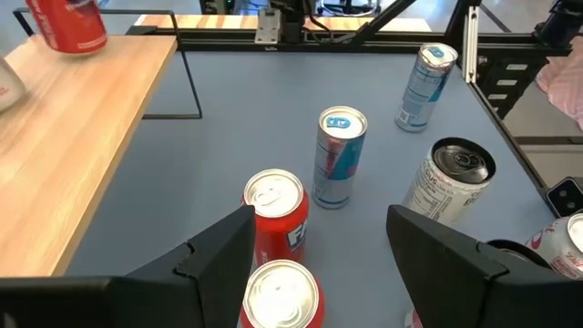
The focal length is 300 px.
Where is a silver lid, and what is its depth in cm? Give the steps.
Pixel: (342, 121)
Edge pixels: (319, 122), (366, 122)
Span in the image = 366 - 319 = 47 px
Physical span ~ 5.0 cm
Distance = focal length * physical span / span in the image = 300 * 5.0 / 47 = 31.9 cm
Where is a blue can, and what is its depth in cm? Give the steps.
Pixel: (438, 55)
Edge pixels: (404, 129), (442, 44)
Span in the image = sqrt((442 - 404)**2 + (129 - 44)**2) = 93 px
Physical span ~ 14.2 cm
Distance = focal length * physical span / span in the image = 300 * 14.2 / 93 = 45.8 cm
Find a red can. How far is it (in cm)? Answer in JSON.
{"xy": [67, 18], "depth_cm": 30.5}
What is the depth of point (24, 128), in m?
0.27
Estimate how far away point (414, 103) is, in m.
0.47
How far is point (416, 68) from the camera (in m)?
0.44
